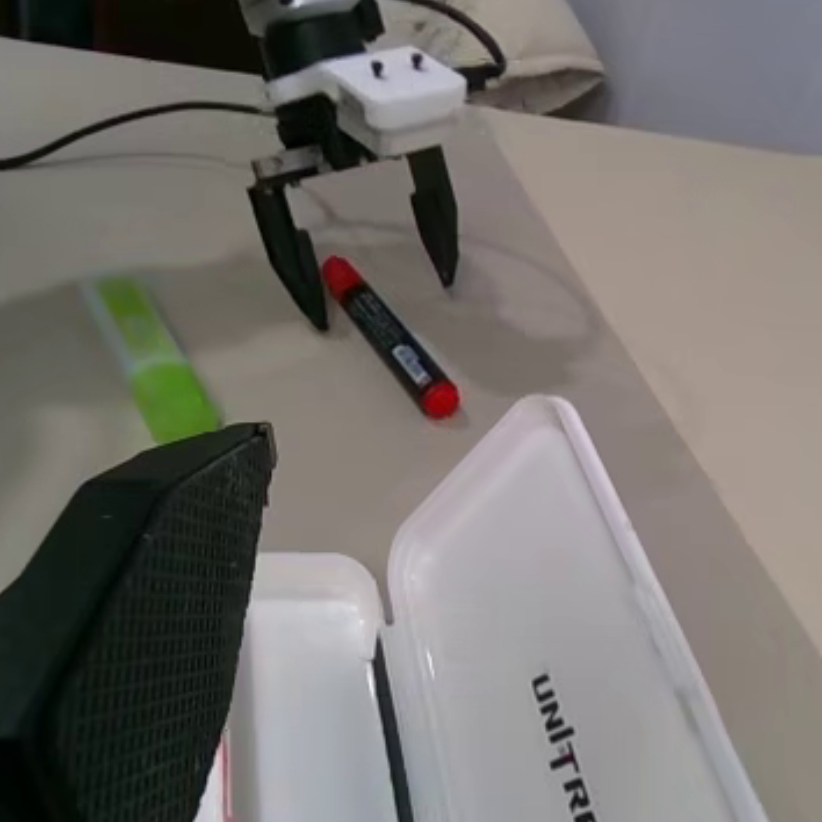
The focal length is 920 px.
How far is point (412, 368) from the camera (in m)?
0.417
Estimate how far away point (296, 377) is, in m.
0.414
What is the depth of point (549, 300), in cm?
53.9
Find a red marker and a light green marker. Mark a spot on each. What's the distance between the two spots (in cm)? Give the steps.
Red marker: pixel (437, 395), depth ~ 40.8 cm
Light green marker: pixel (168, 393), depth ~ 37.4 cm
Difference in the image plane ~ 10.7 cm
Depth difference = 40.8 - 37.4 = 3.4 cm
Straight-line distance = sqrt(difference in the image plane**2 + depth difference**2) = sqrt(10.7**2 + 3.4**2) = 11.2 cm
